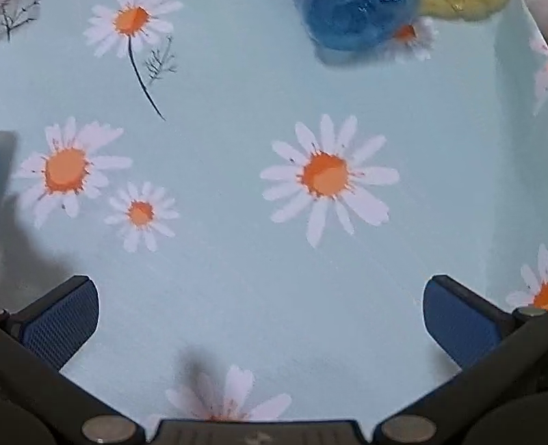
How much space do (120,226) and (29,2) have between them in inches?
7.43

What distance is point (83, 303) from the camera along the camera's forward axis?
4.80 inches

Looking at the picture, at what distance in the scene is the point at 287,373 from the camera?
0.204 metres

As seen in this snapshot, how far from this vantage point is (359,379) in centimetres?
20.1

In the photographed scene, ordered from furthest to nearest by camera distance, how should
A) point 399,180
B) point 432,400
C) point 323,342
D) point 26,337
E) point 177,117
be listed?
point 177,117, point 399,180, point 323,342, point 26,337, point 432,400

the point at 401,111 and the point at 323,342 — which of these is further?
the point at 401,111

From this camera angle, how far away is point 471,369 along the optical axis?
0.073 meters

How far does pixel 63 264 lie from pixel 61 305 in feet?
0.422

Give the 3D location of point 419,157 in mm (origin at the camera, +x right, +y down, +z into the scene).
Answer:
(70, -30, 235)

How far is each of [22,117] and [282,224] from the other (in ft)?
0.532

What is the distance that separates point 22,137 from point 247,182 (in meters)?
0.132

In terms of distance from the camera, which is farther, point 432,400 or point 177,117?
point 177,117

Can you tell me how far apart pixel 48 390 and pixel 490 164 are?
0.709 feet

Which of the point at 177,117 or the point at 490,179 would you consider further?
the point at 177,117

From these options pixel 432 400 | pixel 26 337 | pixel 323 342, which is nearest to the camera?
pixel 432 400

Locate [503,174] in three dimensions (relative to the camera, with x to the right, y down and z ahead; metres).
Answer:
(0.107, -0.020, 0.222)

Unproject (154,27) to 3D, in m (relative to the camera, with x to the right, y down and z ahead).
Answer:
(-0.070, -0.113, 0.277)

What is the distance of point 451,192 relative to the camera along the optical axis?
22.6cm

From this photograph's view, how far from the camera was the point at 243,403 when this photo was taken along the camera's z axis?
20.0 centimetres

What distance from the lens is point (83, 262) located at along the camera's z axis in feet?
0.748

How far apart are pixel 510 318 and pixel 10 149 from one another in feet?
0.847

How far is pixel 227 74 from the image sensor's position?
10.28 inches

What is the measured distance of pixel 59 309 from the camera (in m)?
0.109
